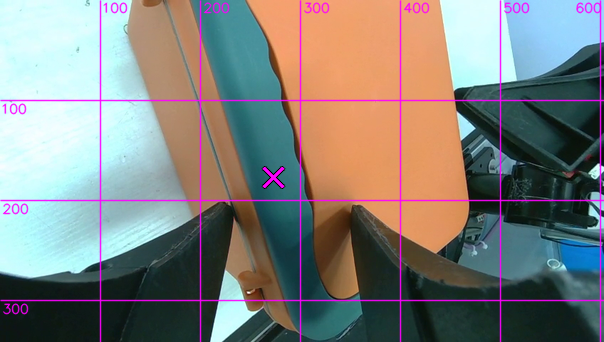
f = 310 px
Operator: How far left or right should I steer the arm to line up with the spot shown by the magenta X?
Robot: Looks like 5 mm left.
